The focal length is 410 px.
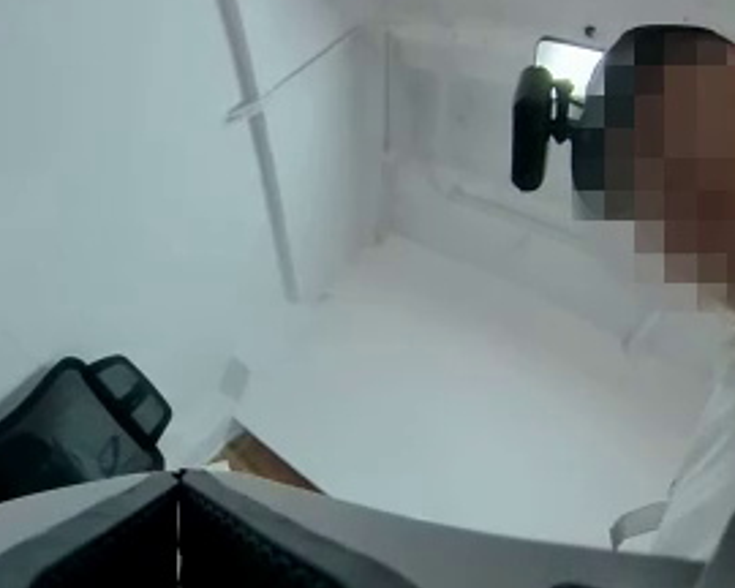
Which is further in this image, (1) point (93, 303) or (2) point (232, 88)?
(2) point (232, 88)

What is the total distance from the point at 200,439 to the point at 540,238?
219.4cm

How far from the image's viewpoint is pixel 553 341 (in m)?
2.568

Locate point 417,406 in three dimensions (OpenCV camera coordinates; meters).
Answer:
(0.275, 0.581, 2.248)

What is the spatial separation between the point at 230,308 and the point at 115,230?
837 millimetres

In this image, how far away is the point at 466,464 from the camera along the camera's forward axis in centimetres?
209.0

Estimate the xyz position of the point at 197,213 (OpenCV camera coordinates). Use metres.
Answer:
(-0.644, -0.318, 1.491)

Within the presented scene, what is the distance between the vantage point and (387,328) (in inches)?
99.28

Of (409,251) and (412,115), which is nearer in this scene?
(412,115)

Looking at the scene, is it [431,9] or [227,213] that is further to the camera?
[431,9]

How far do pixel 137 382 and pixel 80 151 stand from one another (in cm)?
81.7

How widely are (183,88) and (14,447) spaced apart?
1358mm

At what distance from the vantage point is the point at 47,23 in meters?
0.702

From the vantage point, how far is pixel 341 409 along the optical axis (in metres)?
2.189

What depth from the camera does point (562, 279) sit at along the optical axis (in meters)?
2.583

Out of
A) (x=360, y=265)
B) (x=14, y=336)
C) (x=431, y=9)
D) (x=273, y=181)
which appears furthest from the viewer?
(x=360, y=265)

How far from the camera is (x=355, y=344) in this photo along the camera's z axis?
243.2cm

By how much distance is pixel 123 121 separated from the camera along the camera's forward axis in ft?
3.405

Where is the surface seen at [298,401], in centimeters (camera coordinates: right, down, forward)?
(-34.4, 57.6, 218.3)

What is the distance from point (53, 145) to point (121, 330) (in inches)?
30.74

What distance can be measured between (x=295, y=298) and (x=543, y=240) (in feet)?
4.818

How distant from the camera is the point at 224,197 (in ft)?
5.216

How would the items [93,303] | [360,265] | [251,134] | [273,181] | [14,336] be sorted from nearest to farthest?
[14,336]
[93,303]
[251,134]
[273,181]
[360,265]
